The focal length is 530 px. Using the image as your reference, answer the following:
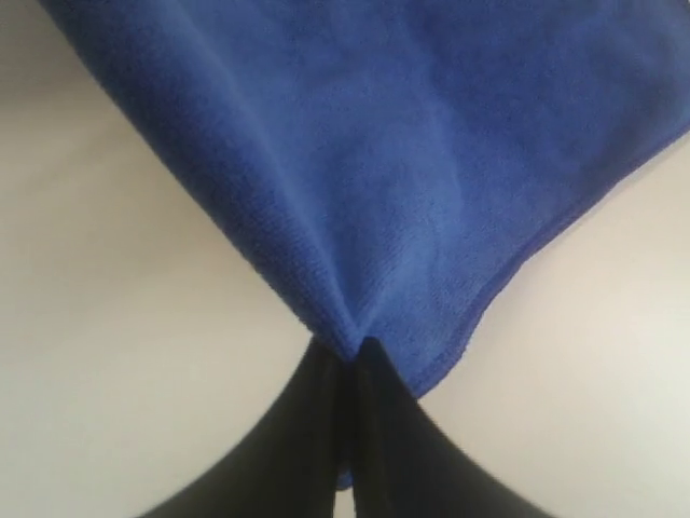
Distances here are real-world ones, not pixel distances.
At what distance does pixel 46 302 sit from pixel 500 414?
0.21 metres

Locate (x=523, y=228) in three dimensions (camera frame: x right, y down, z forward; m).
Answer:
(0.083, -0.003, 0.245)

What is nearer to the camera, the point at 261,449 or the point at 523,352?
the point at 261,449

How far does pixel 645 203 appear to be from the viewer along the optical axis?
0.28 metres

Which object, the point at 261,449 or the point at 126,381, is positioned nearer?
the point at 261,449

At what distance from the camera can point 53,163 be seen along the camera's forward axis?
23.3 centimetres

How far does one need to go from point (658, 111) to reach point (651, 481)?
0.592 feet

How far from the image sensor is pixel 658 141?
0.27 m

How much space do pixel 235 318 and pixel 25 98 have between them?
133 millimetres

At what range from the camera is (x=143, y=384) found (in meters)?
0.23

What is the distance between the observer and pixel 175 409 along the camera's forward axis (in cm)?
22.8

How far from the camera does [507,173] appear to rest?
0.25 meters

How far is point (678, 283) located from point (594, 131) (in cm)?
8.9

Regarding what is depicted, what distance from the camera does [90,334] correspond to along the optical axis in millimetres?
226

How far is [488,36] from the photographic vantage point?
263mm

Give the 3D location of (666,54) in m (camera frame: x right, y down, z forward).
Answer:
(0.168, -0.094, 0.278)

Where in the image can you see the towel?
(410, 162)
